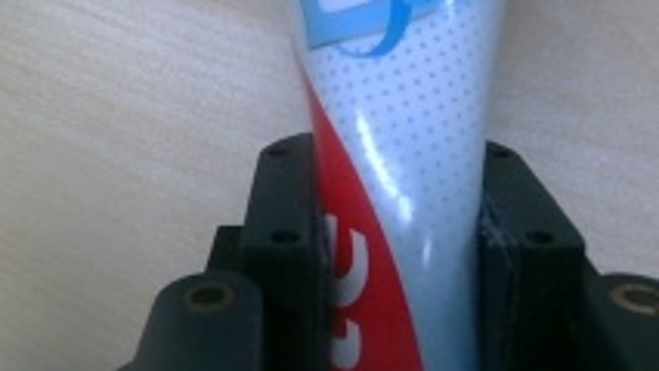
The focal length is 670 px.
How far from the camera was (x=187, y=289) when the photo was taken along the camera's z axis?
0.235ft

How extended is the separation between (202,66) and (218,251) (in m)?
0.060

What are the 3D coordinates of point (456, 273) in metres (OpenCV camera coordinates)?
(0.015, 0.011, 0.083)

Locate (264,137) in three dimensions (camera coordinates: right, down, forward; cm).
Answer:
(-1.3, -0.9, 12.9)

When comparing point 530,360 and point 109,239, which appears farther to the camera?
point 109,239

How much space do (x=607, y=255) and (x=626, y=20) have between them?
1.70 inches

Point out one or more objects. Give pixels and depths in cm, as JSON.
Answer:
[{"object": "toothpaste tube", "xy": [388, 72], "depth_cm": 8.3}]

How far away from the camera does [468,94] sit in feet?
0.277

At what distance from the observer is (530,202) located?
0.275 ft

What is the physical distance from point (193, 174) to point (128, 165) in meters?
0.014

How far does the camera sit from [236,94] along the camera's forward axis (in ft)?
0.431

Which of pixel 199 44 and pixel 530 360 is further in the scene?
pixel 199 44

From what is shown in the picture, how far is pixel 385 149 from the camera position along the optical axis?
84 millimetres

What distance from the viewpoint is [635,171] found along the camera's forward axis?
11.9 centimetres

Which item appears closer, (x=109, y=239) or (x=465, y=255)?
(x=465, y=255)

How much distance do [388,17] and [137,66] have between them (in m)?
0.071

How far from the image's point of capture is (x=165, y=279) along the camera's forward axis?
0.128 m

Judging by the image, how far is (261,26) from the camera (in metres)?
0.133
